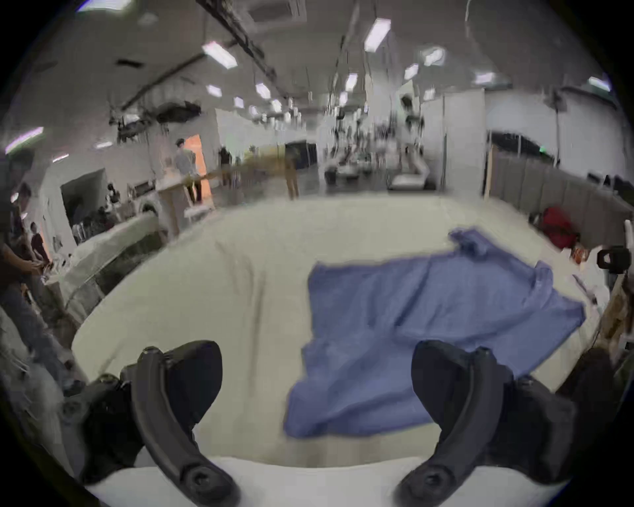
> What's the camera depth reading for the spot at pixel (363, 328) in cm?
29.1 centimeters
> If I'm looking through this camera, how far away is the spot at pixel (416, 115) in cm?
178.9 centimeters
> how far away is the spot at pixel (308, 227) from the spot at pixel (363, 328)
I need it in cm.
48.3 centimeters
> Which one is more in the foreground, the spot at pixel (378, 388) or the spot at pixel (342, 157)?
the spot at pixel (378, 388)
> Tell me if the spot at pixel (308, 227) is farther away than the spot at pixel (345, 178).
no
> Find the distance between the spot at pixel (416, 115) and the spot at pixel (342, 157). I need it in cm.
198.1 centimeters
